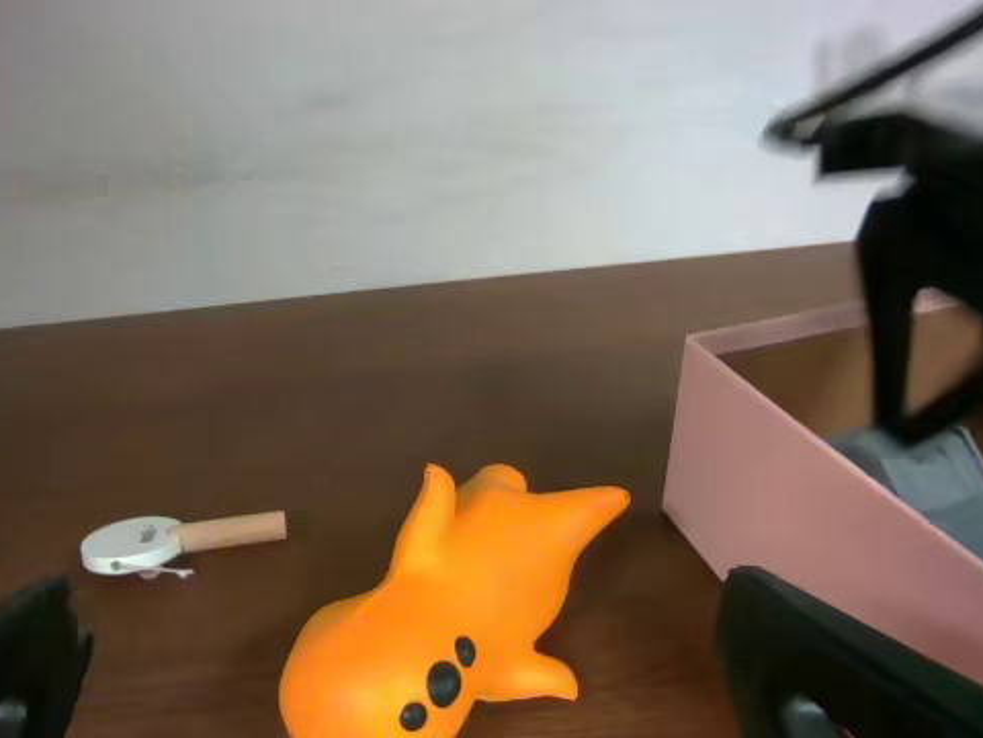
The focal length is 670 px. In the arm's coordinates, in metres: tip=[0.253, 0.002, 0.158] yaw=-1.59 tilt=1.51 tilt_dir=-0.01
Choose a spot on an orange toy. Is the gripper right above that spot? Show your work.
Orange toy: at (412, 648)
Where the gripper would land: below the picture
Gap right in the picture ≈ -0.006 m
Gap up in the picture ≈ 0.076 m
Picture right, in the arm's axes = (cos(yaw), sin(yaw)) = (cos(-1.59), sin(-1.59)) = (-0.019, -1.000)
Picture up, in the arm's axes = (-sin(yaw), cos(yaw)) = (1.000, -0.019)
Move = gap right × picture right + gap up × picture up = -0.006 × (-0.019, -1.000) + 0.076 × (1.000, -0.019) = (0.076, 0.005) m
Goal = tip + move = (0.253, 0.002) + (0.076, 0.005) = (0.329, 0.007) m
Length of the move = √(0.076² + 0.005²) = 0.076 m
Lined up (within 0.02 m)? 0.076 ≥ 0.02, so no
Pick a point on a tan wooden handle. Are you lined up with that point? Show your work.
Tan wooden handle: at (248, 529)
Where the gripper would land: below the picture
Gap right in the picture ≈ -0.095 m
Gap up in the picture ≈ 0.189 m
Picture right, in the arm's axes = (cos(yaw), sin(yaw)) = (cos(-1.59), sin(-1.59)) = (-0.019, -1.000)
Picture up, in the arm's axes = (-sin(yaw), cos(yaw)) = (1.000, -0.019)
Move = gap right × picture right + gap up × picture up = -0.095 × (-0.019, -1.000) + 0.189 × (1.000, -0.019) = (0.191, 0.091) m
Goal = tip + move = (0.253, 0.002) + (0.191, 0.091) = (0.444, 0.093) m
Length of the move = √(0.191² + 0.091²) = 0.212 m
Lined up (within 0.02 m)? 0.212 ≥ 0.02, so no
